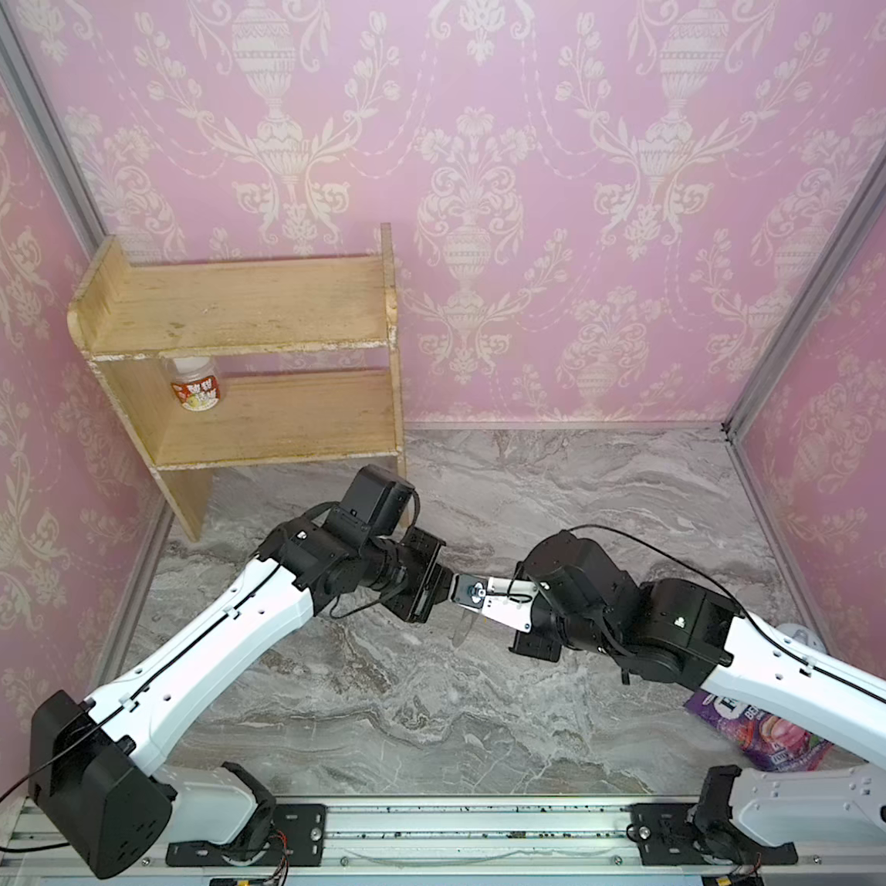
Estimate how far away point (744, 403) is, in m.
1.202
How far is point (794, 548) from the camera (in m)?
1.083
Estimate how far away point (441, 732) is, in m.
0.834
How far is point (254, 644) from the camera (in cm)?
48.4
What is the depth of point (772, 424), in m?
1.154
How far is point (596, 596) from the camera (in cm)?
50.2
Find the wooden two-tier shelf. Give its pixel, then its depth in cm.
(259, 362), 115.7 cm
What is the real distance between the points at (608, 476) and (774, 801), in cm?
65.9
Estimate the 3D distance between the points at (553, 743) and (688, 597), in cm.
43.6
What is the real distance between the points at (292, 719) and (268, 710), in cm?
3.9
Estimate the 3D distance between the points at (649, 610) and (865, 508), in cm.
66.1
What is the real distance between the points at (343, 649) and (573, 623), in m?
0.479
